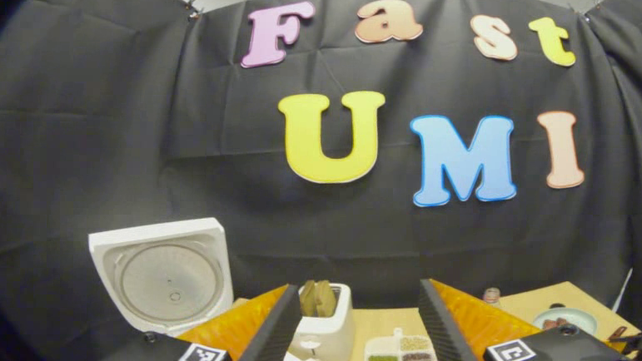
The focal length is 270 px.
camera depth of the spot at (269, 119): 91 cm.
camera depth of the spot at (553, 71): 63 cm.
camera depth of the spot at (251, 314): 11 cm.
camera depth of the spot at (450, 104): 77 cm.
camera depth of the spot at (551, 29): 60 cm.
camera depth of the spot at (556, 68): 62 cm.
the spot at (504, 7) range from camera: 66 cm.
range the spot at (504, 7) to the spot at (450, 104): 60 cm.
